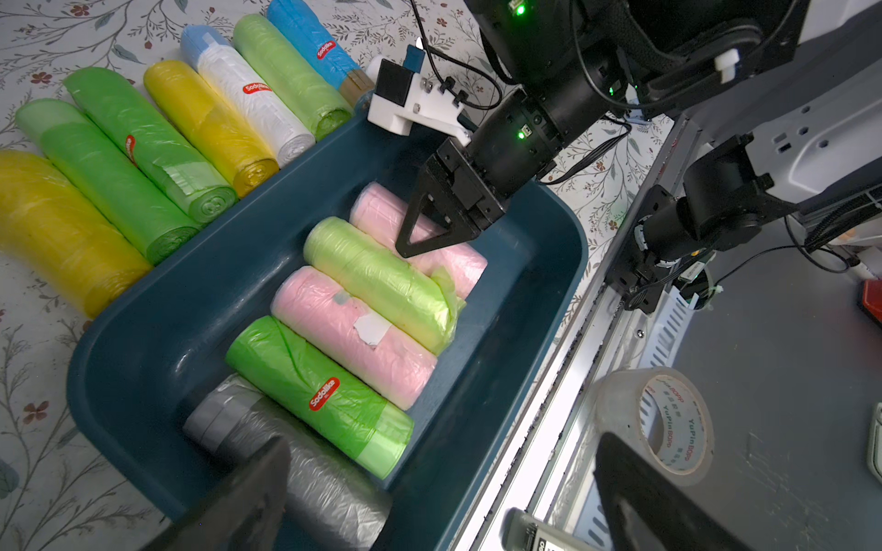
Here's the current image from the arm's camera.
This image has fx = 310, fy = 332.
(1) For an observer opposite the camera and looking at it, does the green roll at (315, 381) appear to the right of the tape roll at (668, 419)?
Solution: yes
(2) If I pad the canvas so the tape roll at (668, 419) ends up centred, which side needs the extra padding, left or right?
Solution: right
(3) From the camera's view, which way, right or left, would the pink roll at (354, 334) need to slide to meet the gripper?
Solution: right
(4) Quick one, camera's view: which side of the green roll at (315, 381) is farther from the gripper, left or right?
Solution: left
